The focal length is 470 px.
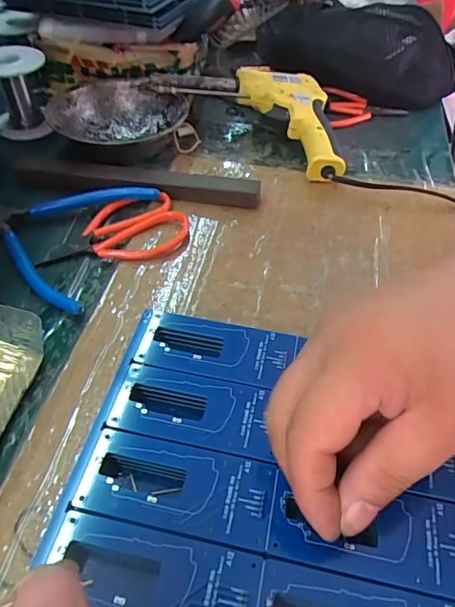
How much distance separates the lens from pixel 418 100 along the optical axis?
1.680 feet

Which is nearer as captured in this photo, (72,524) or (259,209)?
(72,524)

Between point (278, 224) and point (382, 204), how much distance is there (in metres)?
0.095

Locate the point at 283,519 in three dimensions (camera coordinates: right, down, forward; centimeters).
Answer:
(2.5, 9.8, 21.2)

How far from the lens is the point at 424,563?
0.202 meters

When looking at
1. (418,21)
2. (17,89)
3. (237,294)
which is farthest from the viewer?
(418,21)

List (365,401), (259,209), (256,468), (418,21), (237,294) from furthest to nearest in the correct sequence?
(418,21) → (259,209) → (237,294) → (256,468) → (365,401)

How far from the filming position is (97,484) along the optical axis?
22.0 cm

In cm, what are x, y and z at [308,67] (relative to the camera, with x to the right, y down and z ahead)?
(8.8, -25.7, 50.7)

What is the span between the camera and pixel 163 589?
19.3cm

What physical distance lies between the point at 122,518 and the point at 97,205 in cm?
25.9

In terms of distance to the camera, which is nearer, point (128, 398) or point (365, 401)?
point (365, 401)

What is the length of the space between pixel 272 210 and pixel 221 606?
0.942 ft

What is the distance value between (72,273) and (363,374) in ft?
0.784

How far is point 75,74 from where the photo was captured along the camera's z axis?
0.473 meters

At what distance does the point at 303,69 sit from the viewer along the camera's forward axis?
50.1 centimetres

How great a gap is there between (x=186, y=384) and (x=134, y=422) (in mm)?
35

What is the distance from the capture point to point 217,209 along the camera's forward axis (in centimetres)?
39.1

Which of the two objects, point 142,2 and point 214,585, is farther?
point 142,2

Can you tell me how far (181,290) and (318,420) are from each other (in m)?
0.174

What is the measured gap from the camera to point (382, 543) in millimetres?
207

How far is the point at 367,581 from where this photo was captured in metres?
0.197

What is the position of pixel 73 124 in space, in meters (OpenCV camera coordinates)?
(-0.149, -0.173, 0.453)
